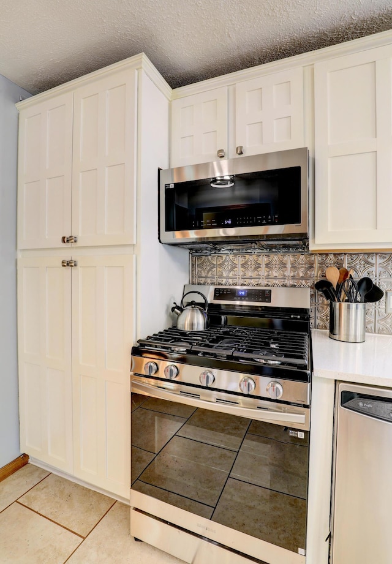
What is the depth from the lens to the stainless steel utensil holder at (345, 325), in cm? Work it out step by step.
Opposite edges: (347, 302), (347, 342)
True span across the line of sight ≈ 21.3 cm
Span in pixels = 342 − 302 = 40 px
Focal length ≈ 280 px
Distance = focal length × true span ÷ span in pixels = 280 × 21.3 ÷ 40 = 149.1 cm
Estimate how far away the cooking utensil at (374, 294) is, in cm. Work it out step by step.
Opposite edges: (377, 286), (365, 302)
True span across the line of sight ≈ 10.9 cm
Span in pixels = √((377 − 365)² + (302 − 286)²) = 20 px
Distance = focal length × true span ÷ span in pixels = 280 × 10.9 ÷ 20 = 152.6 cm
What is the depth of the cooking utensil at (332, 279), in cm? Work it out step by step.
Opposite edges: (334, 266), (334, 289)
True span across the line of sight ≈ 12.2 cm
Span in pixels = 289 − 266 = 23 px
Distance = focal length × true span ÷ span in pixels = 280 × 12.2 ÷ 23 = 148.5 cm
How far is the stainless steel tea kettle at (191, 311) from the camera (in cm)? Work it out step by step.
Opposite edges: (191, 290), (191, 332)
True span across the line of sight ≈ 23.4 cm
Span in pixels = 332 − 290 = 42 px
Distance = focal length × true span ÷ span in pixels = 280 × 23.4 ÷ 42 = 156.0 cm
